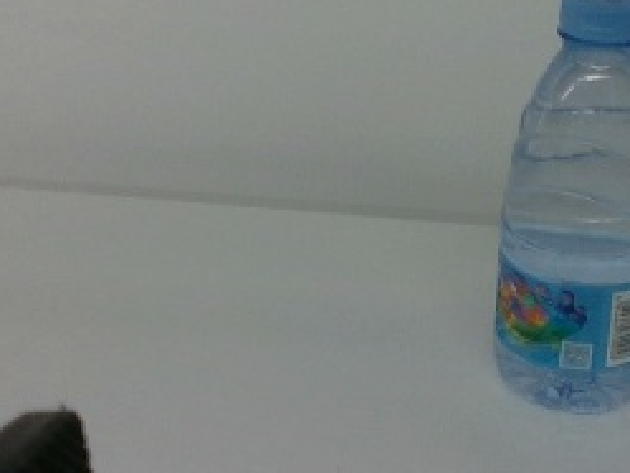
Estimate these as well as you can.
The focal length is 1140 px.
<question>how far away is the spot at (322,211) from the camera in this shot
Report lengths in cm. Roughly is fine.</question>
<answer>70 centimeters.</answer>
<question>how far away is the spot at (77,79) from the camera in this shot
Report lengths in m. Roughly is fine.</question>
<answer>0.69 meters.</answer>
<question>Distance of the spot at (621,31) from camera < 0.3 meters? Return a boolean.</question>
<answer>False</answer>
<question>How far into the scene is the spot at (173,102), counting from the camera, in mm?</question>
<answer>686 millimeters.</answer>
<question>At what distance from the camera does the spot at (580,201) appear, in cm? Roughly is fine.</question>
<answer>44 centimeters.</answer>
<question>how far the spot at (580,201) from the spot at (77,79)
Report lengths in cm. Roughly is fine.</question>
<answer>36 centimeters.</answer>
